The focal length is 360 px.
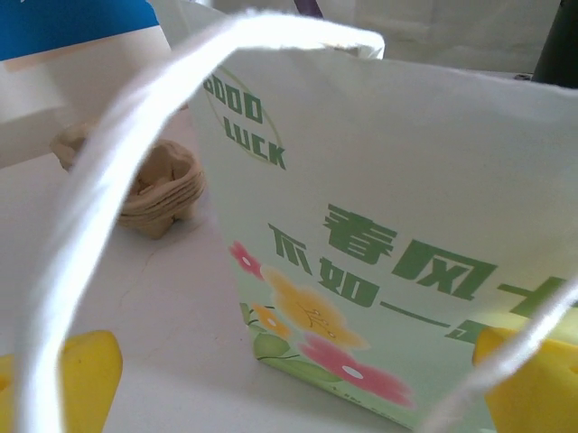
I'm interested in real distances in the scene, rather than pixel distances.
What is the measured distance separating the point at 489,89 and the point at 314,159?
50mm

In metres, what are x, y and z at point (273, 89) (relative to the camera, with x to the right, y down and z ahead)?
(-0.005, -0.036, 0.100)

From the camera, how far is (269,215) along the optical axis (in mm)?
142

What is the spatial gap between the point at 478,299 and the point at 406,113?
2.61 inches

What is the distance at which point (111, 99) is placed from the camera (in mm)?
572

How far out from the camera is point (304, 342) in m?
0.21

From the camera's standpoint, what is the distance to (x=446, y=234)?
10.2 centimetres

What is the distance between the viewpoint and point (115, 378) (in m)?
0.09

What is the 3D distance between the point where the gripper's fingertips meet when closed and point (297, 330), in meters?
0.11

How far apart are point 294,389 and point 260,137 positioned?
22.2 cm

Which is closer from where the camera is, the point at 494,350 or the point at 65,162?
the point at 494,350

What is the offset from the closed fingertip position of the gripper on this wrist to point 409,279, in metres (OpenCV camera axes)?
(0.040, -0.013, 0.028)

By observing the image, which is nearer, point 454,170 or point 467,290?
point 454,170

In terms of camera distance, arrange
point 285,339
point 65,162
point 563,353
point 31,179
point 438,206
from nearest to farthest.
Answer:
1. point 563,353
2. point 438,206
3. point 285,339
4. point 65,162
5. point 31,179

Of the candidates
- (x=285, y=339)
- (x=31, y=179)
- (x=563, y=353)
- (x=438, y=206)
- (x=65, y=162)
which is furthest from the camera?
(x=31, y=179)

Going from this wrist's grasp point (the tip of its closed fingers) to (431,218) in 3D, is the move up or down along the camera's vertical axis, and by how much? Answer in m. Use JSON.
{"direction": "up", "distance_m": 0.034}

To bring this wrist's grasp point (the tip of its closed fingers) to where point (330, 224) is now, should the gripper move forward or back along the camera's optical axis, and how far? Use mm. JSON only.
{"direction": "forward", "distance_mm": 30}

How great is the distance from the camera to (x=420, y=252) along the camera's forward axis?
11.1cm

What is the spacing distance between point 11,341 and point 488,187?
393mm

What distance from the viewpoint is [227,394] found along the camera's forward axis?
0.890 ft

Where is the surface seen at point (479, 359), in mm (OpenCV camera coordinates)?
(49, 37, 91)

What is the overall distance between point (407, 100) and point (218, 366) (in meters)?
0.27

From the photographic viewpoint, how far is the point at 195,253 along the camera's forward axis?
37.5cm

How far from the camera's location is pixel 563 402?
64mm

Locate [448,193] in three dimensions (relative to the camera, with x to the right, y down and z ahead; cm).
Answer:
(4.2, -0.6, 9.3)

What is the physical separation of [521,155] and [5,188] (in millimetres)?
596

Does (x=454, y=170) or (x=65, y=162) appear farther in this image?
(x=65, y=162)
